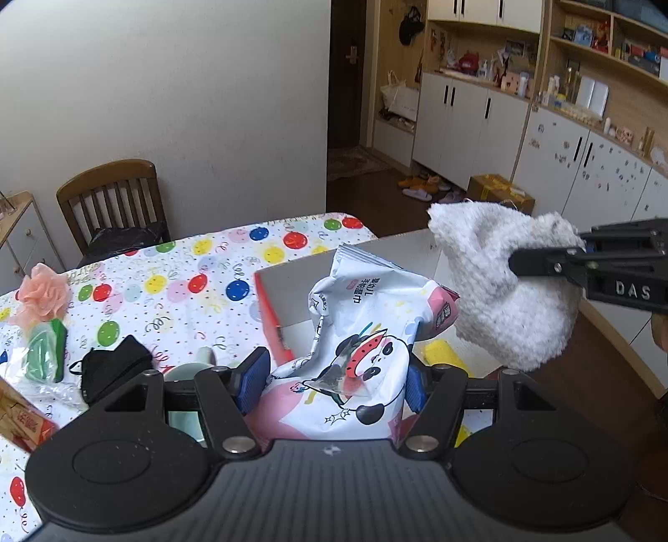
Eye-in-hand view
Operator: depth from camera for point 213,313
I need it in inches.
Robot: approx. 16.9 inches
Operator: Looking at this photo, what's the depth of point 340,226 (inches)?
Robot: approx. 23.9 inches
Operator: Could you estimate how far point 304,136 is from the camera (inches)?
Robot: approx. 47.8 inches
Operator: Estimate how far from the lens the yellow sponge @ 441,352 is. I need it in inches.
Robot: approx. 14.5 inches
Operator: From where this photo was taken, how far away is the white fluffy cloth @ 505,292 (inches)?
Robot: approx. 6.5 inches
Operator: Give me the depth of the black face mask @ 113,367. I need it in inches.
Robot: approx. 11.7 inches
